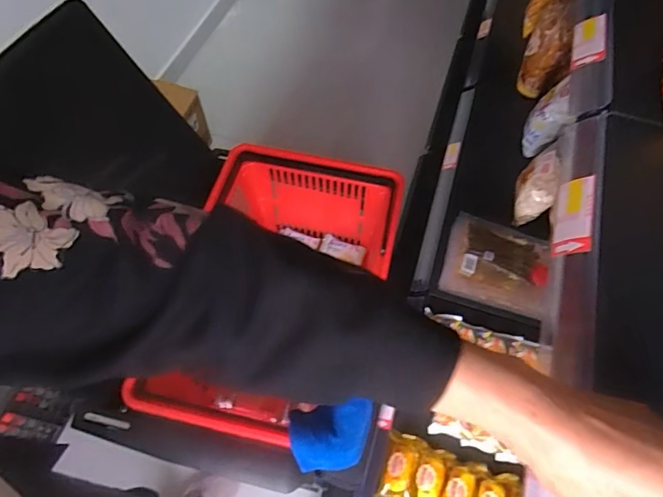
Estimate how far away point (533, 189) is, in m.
1.062
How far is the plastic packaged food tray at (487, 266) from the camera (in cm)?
102.8
